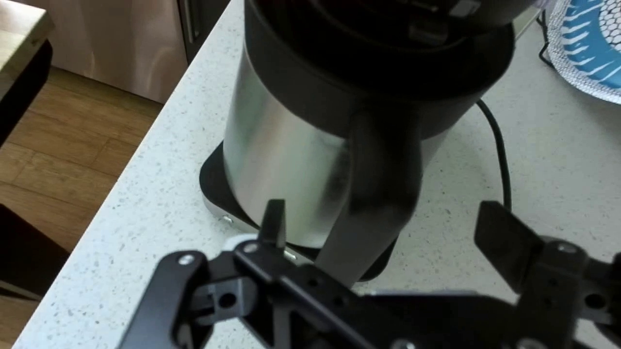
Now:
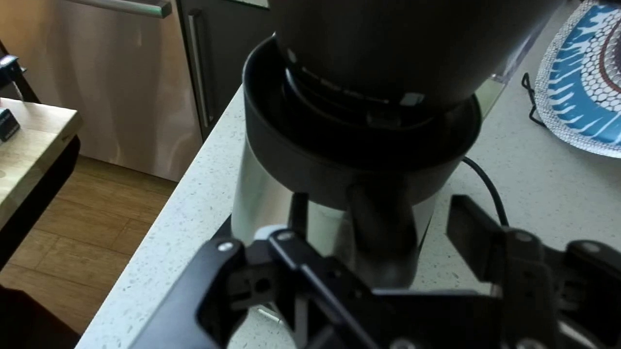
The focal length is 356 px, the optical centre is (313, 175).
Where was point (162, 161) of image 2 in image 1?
[141, 78]
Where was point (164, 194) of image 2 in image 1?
[146, 114]
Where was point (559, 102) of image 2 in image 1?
[571, 42]
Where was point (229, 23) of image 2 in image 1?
out of view
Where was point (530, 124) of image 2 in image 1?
[538, 63]
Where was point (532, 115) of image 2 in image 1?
[542, 54]
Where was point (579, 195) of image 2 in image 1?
[575, 140]
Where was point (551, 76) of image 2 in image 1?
[567, 13]
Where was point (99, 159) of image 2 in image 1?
[72, 71]
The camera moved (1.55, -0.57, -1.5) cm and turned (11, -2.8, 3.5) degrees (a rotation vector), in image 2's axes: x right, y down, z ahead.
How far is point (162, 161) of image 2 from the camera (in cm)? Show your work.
In image 1: (141, 78)
Lens distortion: small
Corrected for the turn = (141, 78) rotated by (-11, 2.8, -3.5) degrees = (163, 159)
Disparity in y = 159 − 161 = -2 px, too small to triangulate
Depth ≈ 131.2 cm
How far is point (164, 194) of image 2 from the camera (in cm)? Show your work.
In image 1: (146, 114)
Lens distortion: small
Corrected for the turn = (146, 114) rotated by (-11, 2.8, -3.5) degrees = (167, 193)
Disparity in x = 167 − 164 = 3 px, too small to triangulate
Depth ≈ 144.1 cm
